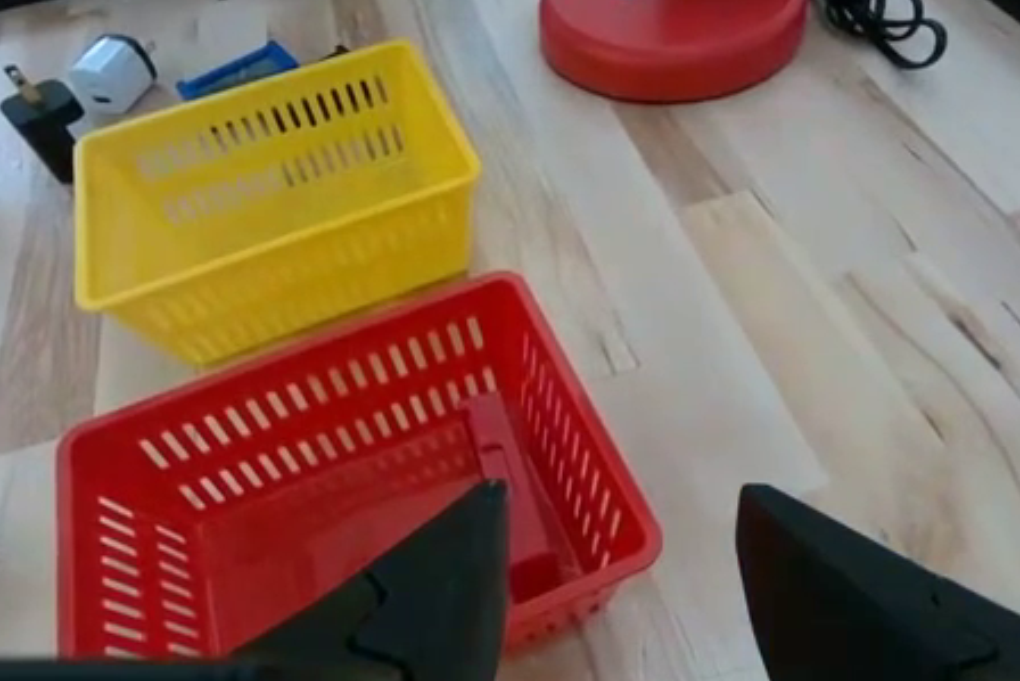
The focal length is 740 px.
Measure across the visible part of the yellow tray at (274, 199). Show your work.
True size ≈ 15.1 cm
Edge pixels: (75, 272), (470, 147)
Size in the image = √((470 - 75)² + (272 - 147)²) = 414 px
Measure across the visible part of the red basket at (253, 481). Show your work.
True size ≈ 15.1 cm
Edge pixels: (59, 613), (602, 426)
Size in the image = √((602 - 59)² + (613 - 426)²) = 574 px
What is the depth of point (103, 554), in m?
0.21
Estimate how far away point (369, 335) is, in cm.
24.1
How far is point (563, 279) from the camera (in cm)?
32.2
